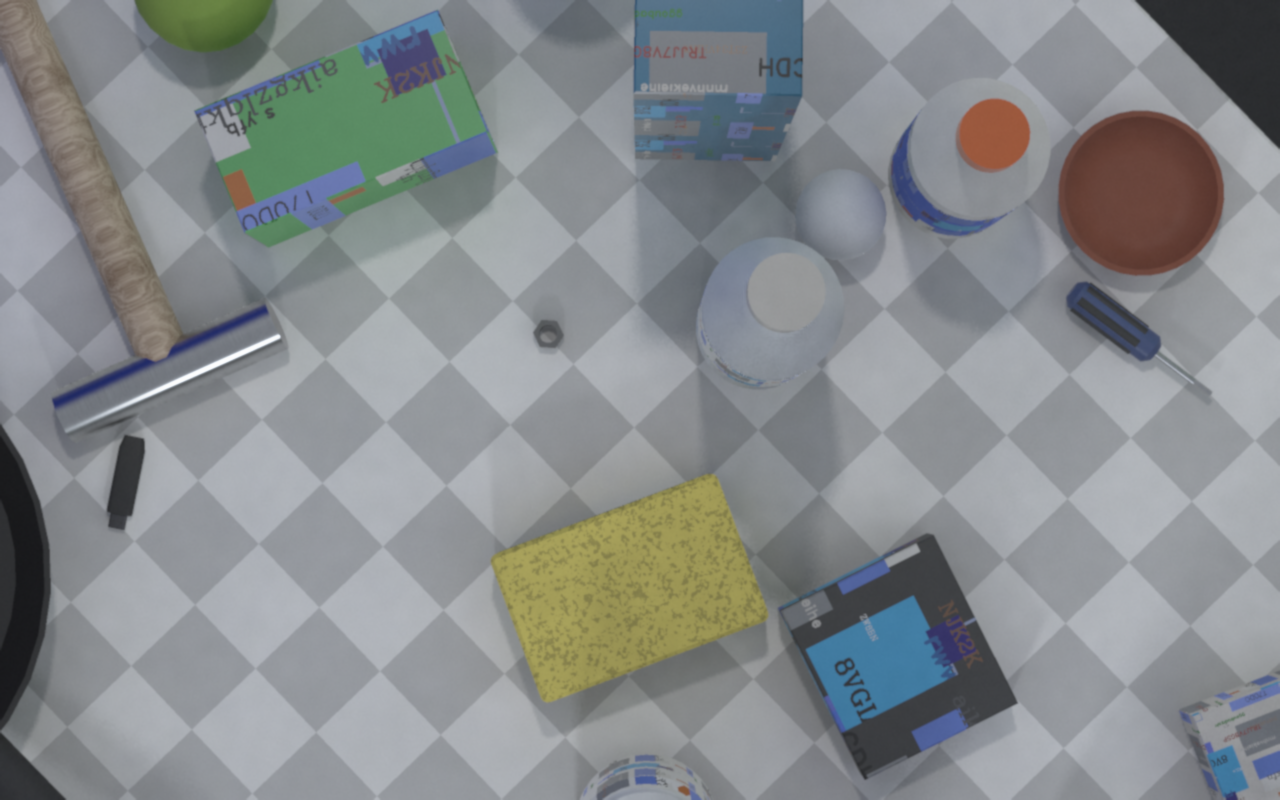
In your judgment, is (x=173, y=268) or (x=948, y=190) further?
(x=173, y=268)

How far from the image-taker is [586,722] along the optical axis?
1.160 meters

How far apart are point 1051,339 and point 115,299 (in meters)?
0.446

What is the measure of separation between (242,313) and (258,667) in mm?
170

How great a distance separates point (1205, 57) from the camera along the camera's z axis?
207.8cm

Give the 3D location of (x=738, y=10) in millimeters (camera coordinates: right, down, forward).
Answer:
(39, -155, 966)

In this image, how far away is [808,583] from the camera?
3.813 feet

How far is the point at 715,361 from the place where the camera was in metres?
1.095

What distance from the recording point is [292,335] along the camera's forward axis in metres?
1.166

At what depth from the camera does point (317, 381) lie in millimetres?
1165

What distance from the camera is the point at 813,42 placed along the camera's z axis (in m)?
1.170

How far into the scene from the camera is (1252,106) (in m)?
2.076

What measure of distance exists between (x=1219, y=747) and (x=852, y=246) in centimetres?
28.9

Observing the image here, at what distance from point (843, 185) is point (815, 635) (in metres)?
0.210

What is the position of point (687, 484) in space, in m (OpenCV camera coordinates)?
(0.022, 0.039, 1.127)

